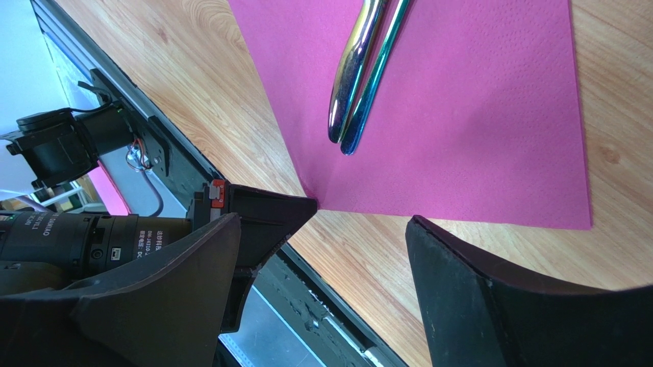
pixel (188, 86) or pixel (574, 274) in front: pixel (574, 274)
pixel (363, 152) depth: 22.8 centimetres
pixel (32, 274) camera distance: 15.4 centimetres
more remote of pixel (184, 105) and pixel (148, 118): pixel (148, 118)
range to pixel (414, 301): 26.8 centimetres
